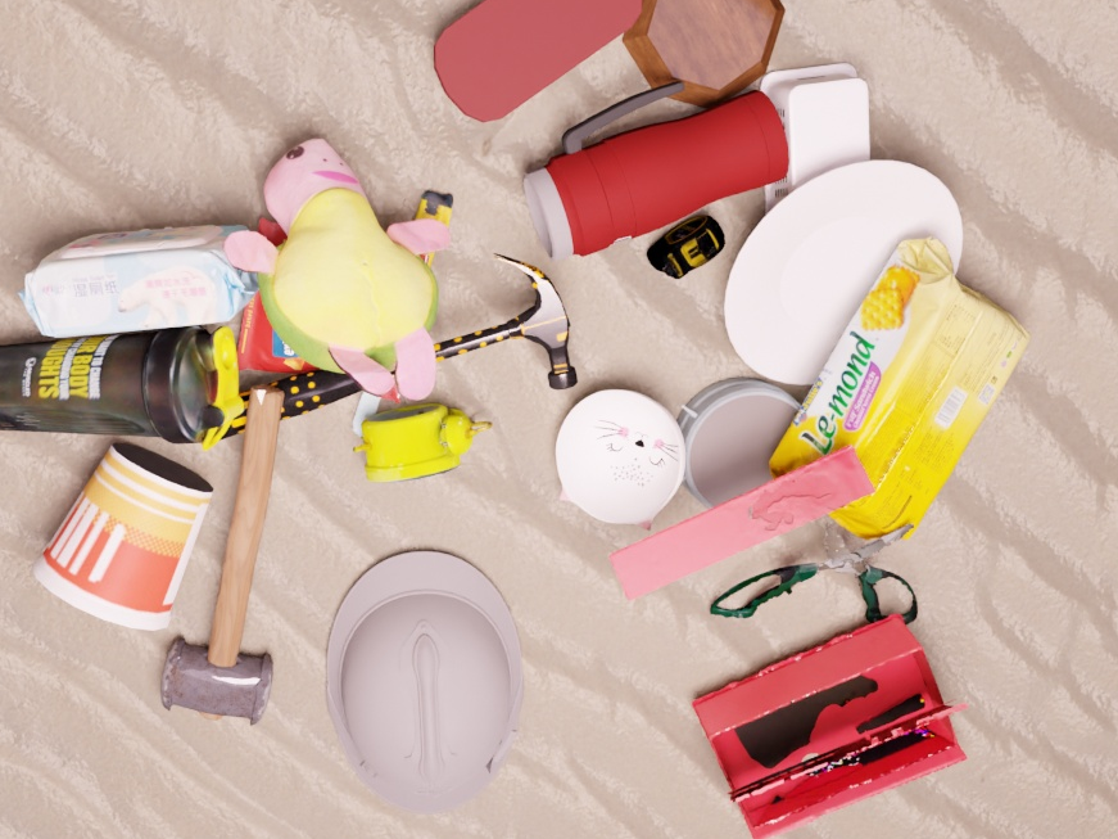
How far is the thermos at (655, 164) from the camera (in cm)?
95.1
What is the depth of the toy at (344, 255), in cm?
90.9
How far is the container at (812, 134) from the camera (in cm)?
97.2
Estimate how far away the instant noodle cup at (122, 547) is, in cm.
100.0
